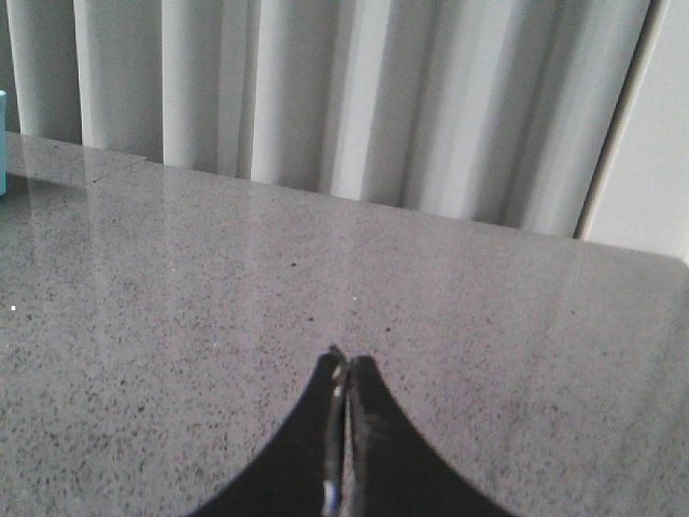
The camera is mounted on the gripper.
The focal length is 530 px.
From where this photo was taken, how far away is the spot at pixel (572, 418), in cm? 33.6
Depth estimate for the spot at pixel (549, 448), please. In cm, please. 30.9
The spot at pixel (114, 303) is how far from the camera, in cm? 38.6
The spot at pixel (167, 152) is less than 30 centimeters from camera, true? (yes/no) no
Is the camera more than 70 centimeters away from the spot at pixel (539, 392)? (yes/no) no
